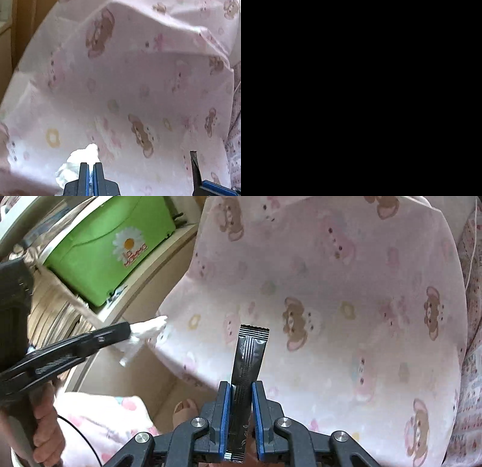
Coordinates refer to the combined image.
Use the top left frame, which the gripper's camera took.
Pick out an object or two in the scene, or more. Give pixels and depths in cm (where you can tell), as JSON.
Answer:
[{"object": "crumpled white tissue", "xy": [75, 167]}, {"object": "pink bear-print cloth", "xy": [131, 79], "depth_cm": 34.2}]

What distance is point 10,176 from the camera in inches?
7.22

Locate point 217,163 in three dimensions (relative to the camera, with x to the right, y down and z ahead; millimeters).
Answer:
(282, 166, 384)

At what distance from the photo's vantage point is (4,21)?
1.320ft

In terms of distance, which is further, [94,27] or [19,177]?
[94,27]

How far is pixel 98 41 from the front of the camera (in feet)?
0.986

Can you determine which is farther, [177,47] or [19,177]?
[177,47]

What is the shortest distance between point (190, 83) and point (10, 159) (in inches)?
14.44

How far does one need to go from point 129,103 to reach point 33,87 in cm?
20.0

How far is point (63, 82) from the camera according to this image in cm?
30.0

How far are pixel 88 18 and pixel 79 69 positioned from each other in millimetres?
100

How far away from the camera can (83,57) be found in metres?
0.304

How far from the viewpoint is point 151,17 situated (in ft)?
0.857

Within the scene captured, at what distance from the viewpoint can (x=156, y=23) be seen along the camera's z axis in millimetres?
263

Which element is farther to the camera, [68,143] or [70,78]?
[70,78]

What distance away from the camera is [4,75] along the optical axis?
52.0 centimetres

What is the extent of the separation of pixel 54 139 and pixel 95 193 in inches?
7.48

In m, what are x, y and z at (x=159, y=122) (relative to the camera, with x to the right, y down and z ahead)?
(0.093, 0.055, 0.383)
